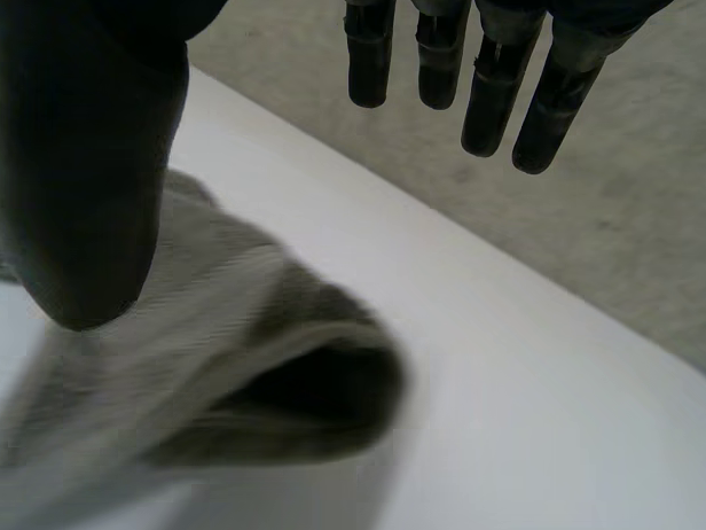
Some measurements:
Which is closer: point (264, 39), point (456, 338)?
point (456, 338)
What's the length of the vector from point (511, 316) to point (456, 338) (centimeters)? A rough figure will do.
about 11 cm
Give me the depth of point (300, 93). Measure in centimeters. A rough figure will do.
about 74 cm
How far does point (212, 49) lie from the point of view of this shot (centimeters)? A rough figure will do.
about 78 cm
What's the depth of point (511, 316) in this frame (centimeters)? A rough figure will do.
about 54 cm
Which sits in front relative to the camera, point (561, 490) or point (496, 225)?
point (561, 490)
